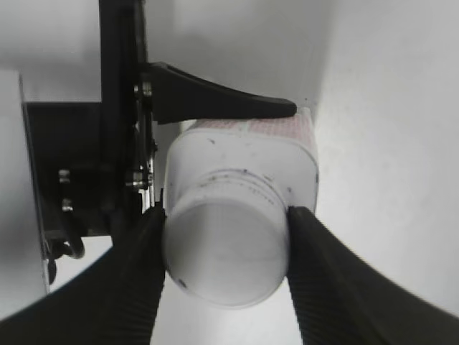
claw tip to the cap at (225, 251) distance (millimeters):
22
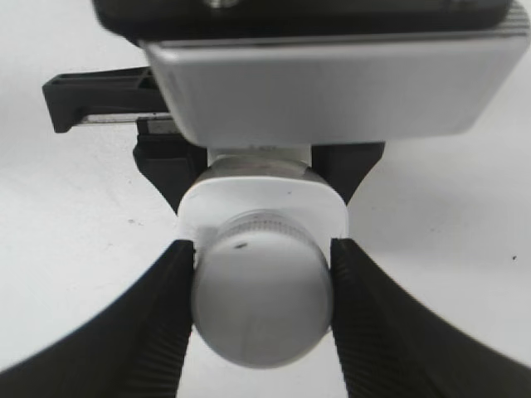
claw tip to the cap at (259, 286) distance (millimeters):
18
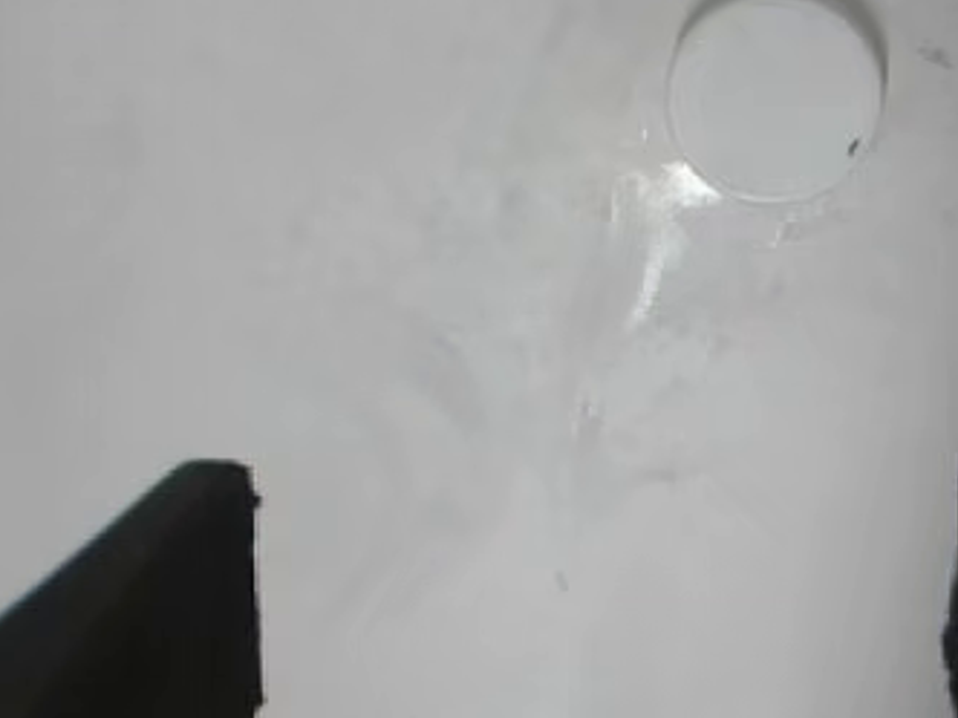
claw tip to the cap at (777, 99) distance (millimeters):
145
